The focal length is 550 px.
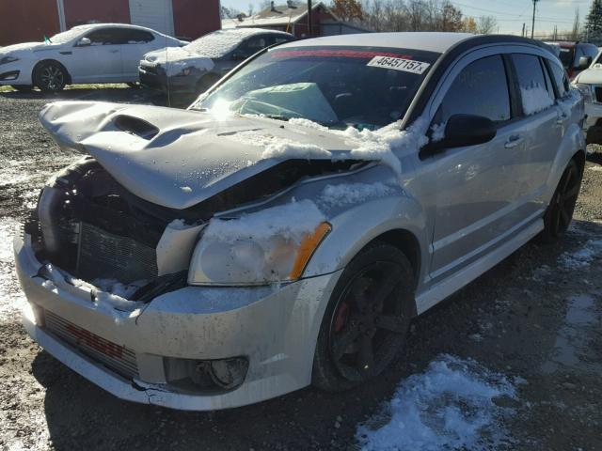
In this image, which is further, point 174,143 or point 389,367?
point 389,367

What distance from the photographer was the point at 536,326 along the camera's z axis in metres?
3.55

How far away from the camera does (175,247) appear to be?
2225mm

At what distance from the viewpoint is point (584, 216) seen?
5.91 m

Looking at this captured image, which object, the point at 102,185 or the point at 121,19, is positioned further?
the point at 121,19

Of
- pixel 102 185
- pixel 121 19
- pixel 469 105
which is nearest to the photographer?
pixel 102 185

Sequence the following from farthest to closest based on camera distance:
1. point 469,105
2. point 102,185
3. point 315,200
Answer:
point 469,105
point 102,185
point 315,200

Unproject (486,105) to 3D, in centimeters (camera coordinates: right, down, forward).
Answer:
(120, -78, 355)

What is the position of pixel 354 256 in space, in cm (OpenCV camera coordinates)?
(24, 14, 247)

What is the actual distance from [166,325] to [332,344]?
798mm

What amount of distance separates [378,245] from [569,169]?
10.1ft

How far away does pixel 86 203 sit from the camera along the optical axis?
9.02 feet

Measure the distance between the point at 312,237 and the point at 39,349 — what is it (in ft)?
5.97

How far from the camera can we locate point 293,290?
222 centimetres

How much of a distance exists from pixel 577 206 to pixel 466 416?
14.7 ft

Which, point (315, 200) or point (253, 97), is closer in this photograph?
point (315, 200)

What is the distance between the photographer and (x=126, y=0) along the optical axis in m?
24.3

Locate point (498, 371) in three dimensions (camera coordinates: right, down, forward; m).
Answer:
(1.08, 0.80, 3.00)

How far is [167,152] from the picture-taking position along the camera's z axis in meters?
2.41

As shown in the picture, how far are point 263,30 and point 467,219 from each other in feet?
34.9

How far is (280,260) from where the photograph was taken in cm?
220

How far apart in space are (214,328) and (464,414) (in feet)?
4.31

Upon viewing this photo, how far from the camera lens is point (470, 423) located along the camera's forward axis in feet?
8.39
